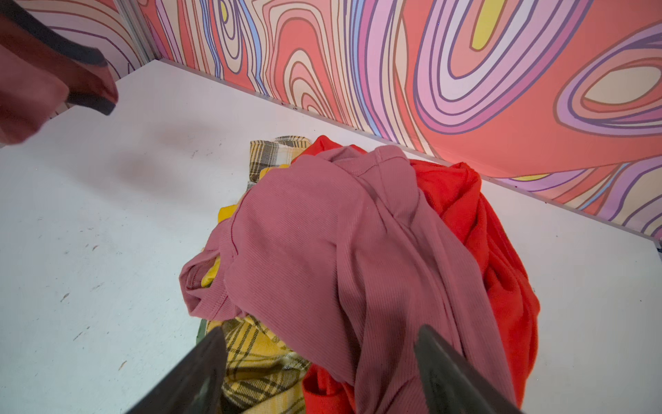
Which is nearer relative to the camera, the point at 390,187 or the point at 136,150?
the point at 390,187

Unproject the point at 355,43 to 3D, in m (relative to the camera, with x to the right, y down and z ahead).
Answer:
(0.067, -0.277, 0.426)

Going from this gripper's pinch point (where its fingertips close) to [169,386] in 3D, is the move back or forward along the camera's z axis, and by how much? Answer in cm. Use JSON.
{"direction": "back", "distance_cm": 3.0}

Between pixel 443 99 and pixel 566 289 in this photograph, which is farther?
pixel 443 99

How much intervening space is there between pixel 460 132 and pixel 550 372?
0.362 meters

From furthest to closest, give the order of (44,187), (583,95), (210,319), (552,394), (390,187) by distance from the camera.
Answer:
(44,187) > (583,95) > (552,394) > (210,319) > (390,187)

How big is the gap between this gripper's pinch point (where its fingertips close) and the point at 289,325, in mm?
91

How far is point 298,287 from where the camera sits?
187 mm

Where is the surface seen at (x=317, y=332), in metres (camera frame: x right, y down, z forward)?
(-0.001, 0.087, 0.169)

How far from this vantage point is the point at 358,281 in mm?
164

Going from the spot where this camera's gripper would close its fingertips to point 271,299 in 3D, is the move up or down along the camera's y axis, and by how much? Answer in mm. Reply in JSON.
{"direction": "down", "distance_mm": 20}

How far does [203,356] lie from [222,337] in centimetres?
1.4

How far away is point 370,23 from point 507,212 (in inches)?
15.28

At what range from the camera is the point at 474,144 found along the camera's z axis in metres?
0.450

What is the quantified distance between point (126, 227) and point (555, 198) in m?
0.761

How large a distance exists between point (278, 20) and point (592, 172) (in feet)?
2.040

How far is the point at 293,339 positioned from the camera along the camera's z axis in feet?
0.562

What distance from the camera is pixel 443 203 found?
22.2 centimetres

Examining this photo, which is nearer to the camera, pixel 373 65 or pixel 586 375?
pixel 586 375

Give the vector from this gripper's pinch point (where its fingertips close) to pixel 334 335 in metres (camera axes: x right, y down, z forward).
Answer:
(0.012, 0.036, 0.070)

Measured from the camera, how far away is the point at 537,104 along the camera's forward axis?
1.211ft

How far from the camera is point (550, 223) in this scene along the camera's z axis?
40.2 cm

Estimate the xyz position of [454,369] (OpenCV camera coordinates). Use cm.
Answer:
(4.0, 4.6, 6.9)

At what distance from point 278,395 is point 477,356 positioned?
16.5 centimetres

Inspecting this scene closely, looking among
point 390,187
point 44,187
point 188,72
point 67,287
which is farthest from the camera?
point 188,72

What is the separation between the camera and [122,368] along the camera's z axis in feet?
0.851

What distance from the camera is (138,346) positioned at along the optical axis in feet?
0.892
